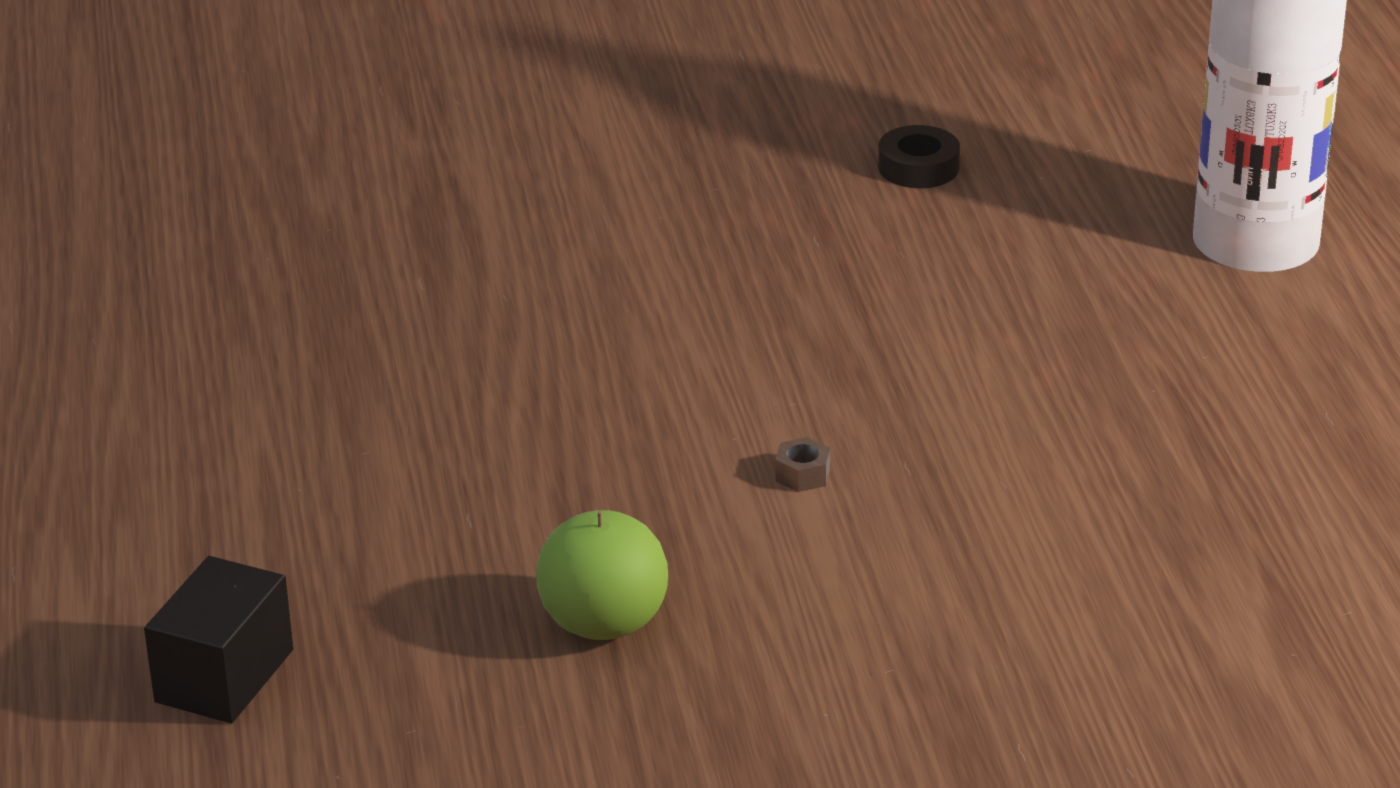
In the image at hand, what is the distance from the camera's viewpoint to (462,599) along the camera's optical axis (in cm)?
195.1

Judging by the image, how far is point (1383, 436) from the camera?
2.077 metres

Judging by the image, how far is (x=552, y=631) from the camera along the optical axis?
192.4cm

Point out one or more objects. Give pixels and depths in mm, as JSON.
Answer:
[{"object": "nut", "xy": [802, 464], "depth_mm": 2032}]

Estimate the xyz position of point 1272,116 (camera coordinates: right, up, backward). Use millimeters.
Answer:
(383, 186, -2173)

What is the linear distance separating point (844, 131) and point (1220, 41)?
34.3 cm

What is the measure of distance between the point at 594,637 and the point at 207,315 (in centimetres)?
46.4

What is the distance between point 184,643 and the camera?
1.836 metres

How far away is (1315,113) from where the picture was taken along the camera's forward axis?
2180mm

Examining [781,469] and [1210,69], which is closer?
[781,469]

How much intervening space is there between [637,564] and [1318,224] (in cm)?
63.0

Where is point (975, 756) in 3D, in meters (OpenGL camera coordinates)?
(0.155, -0.204, -1.826)

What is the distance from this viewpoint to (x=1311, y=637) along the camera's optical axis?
1.909 meters

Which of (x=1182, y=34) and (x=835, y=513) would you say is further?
(x=1182, y=34)

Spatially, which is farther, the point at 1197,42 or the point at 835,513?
the point at 1197,42

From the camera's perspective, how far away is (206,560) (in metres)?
1.892

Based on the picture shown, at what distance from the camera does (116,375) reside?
2.155 metres
